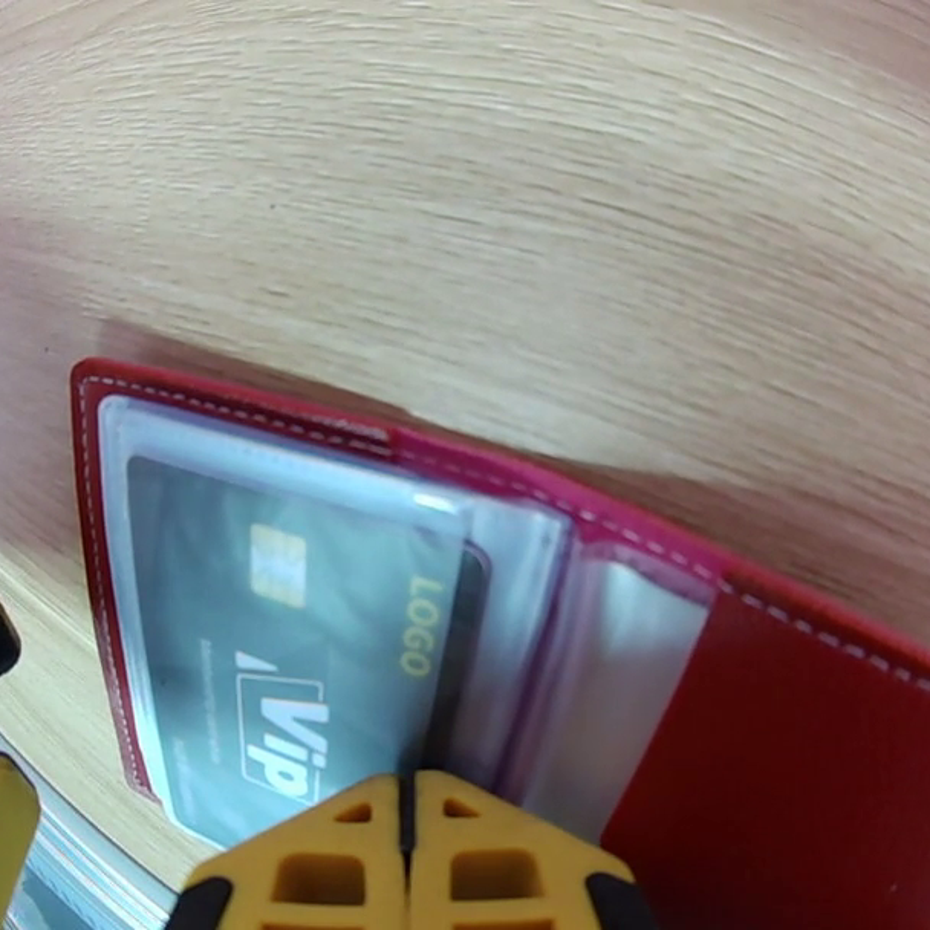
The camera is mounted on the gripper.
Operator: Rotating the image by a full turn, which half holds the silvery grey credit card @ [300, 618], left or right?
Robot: Left
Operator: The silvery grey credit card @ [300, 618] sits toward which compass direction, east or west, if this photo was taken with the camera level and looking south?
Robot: East
